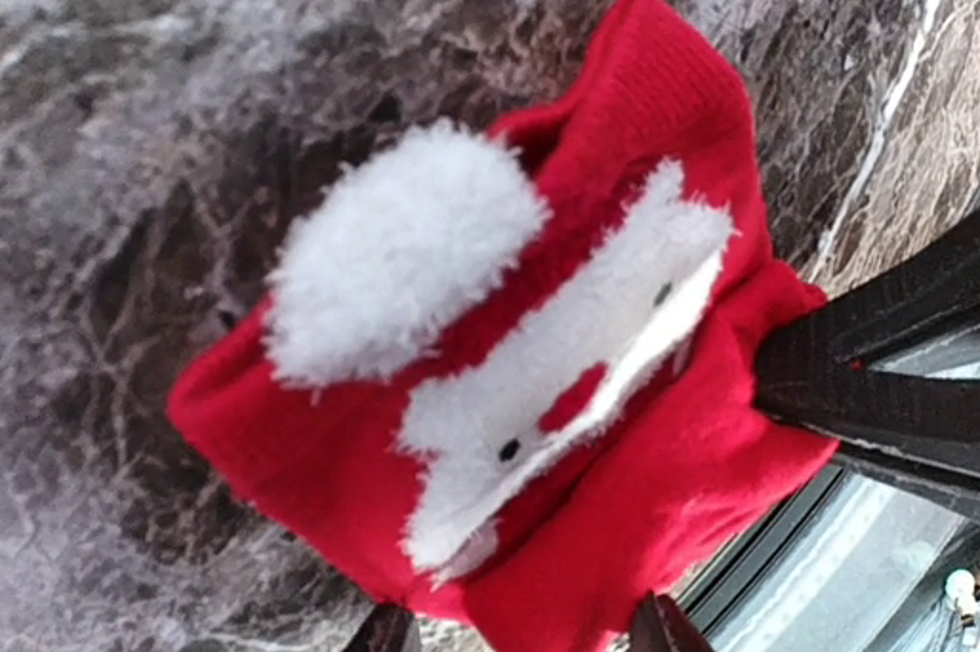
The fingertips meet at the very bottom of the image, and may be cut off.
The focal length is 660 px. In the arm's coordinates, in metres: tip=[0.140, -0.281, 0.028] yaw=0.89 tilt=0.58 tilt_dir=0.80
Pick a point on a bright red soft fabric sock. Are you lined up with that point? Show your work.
Bright red soft fabric sock: at (485, 387)
Spot straight below the gripper: (524, 622)
Error right in the image ~ 0.002 m
Error up in the image ~ 0.037 m
Image right, in the arm's axes = (cos(yaw), sin(yaw)) = (cos(0.89), sin(0.89)) = (0.629, 0.777)
Image up, in the arm's axes = (-sin(yaw), cos(yaw)) = (-0.777, 0.629)
Move = error right * image right + error up * image up = 0.002 * (0.629, 0.777) + 0.037 * (-0.777, 0.629) = (-0.027, 0.025) m
Goal = tip + move = (0.140, -0.281) + (-0.027, 0.025) = (0.113, -0.256) m
Length of the move = sqrt((-0.027)**2 + 0.025**2) = 0.037 m
Lined up (within 0.02 m)? 0.037 >= 0.02, so no
